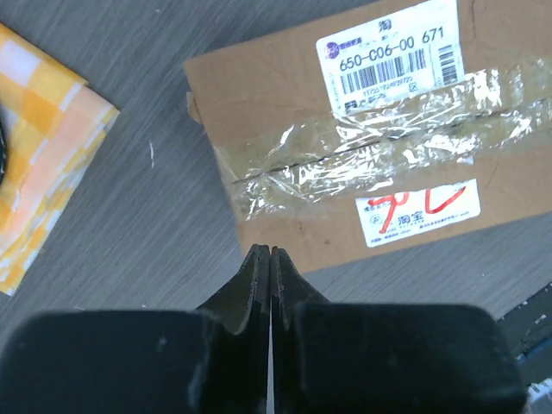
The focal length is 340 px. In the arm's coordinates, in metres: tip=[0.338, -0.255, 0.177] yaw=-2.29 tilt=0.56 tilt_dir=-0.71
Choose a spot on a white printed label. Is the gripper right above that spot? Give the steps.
White printed label: at (390, 56)
Spot straight below the gripper: (270, 204)
Offset right in the image ≈ 0.065 m
Offset up in the image ≈ 0.086 m
Image right, in the arm's axes = (cos(yaw), sin(yaw)) = (cos(-2.29), sin(-2.29)) = (-0.659, -0.752)
Image up, in the arm's axes = (-sin(yaw), cos(yaw)) = (0.752, -0.659)
Move = offset right × image right + offset up × image up = 0.065 × (-0.659, -0.752) + 0.086 × (0.752, -0.659) = (0.022, -0.106) m
Goal = tip + move = (0.338, -0.255) + (0.022, -0.106) = (0.360, -0.361) m
Distance to move = √(0.022² + (-0.106)²) = 0.108 m
Lined up (within 0.02 m)? 0.108 ≥ 0.02, so no
